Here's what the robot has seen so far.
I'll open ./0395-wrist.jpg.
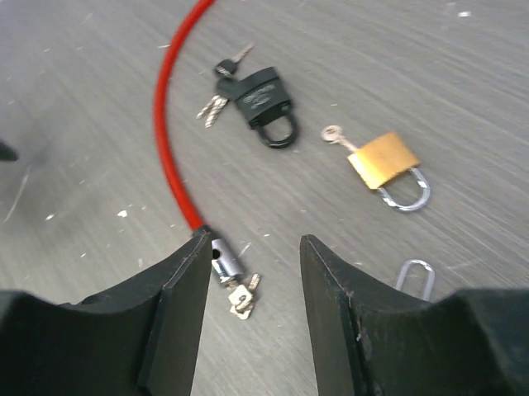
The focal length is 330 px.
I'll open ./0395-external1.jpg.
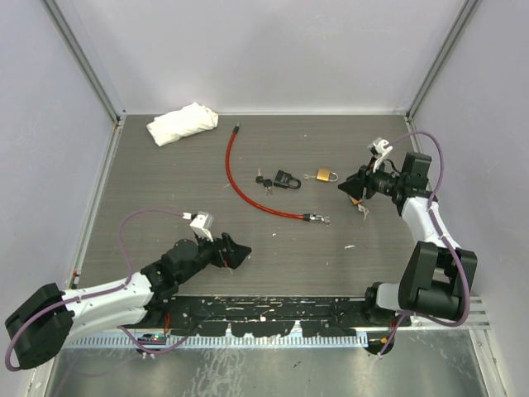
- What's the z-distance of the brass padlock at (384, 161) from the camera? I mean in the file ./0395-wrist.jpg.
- Approximately 28.4 centimeters
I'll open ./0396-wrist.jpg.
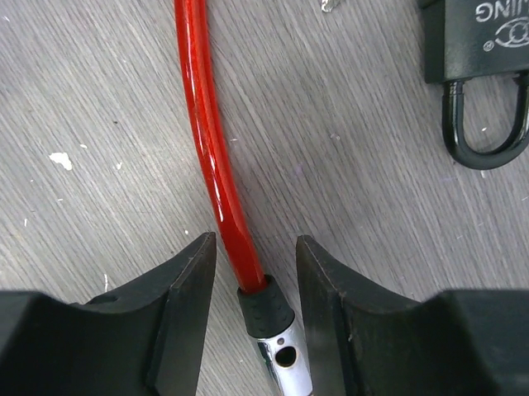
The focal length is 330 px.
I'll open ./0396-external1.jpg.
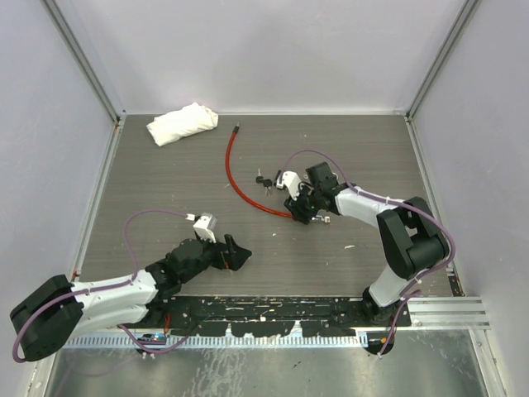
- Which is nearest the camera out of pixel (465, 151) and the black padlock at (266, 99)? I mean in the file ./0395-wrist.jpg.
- Pixel (465, 151)
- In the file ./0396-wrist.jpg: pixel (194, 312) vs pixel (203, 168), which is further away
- Pixel (203, 168)
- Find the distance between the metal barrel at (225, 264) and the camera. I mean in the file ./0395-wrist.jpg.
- Approximately 28.7 centimeters
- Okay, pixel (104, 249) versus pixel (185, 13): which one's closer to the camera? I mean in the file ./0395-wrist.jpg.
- Pixel (104, 249)
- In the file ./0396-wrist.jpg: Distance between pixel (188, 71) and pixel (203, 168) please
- Approximately 4.1 centimeters
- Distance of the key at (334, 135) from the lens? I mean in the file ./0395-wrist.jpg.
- Approximately 32.3 centimeters
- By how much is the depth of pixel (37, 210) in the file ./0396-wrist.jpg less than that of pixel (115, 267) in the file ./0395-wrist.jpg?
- 18.6 centimeters
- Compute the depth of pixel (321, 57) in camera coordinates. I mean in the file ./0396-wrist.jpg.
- Approximately 14.6 centimeters
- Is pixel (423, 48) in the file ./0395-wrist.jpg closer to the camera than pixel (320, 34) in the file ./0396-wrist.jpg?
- Nope
